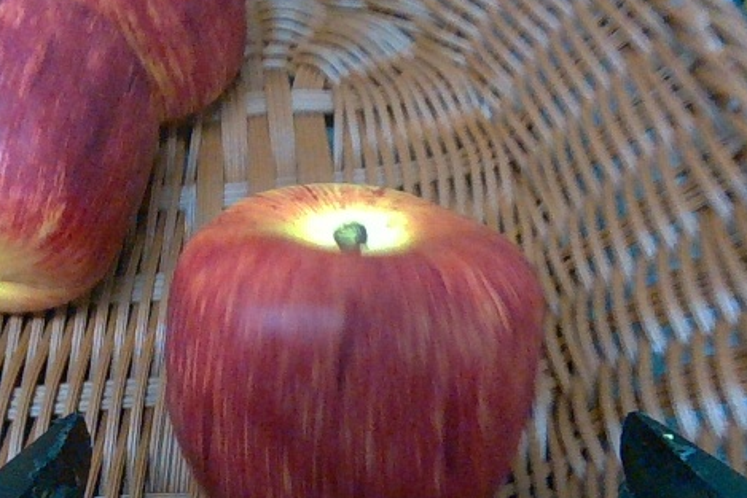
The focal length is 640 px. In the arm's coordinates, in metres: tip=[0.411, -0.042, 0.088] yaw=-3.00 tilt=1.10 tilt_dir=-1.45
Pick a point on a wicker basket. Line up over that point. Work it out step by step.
Wicker basket: pixel (523, 62)
Going straight down, the gripper lands at: (343, 425)
Error right in the picture ≈ 0.062 m
Error up in the picture ≈ 0.125 m
Picture right, in the arm's axes = (cos(yaw), sin(yaw)) = (cos(-3.00), sin(-3.00)) = (-0.990, -0.141)
Picture up, in the arm's axes = (-sin(yaw), cos(yaw)) = (0.141, -0.990)
Move = error right × picture right + error up × picture up = 0.062 × (-0.990, -0.141) + 0.125 × (0.141, -0.990) = (-0.044, -0.132) m
Target = tip + move = (0.411, -0.042) + (-0.044, -0.132) = (0.367, -0.174) m
Length of the move = √((-0.044)² + (-0.132)²) = 0.139 m
Lined up already (within 0.02 m)? 0.139 ≥ 0.02, so no
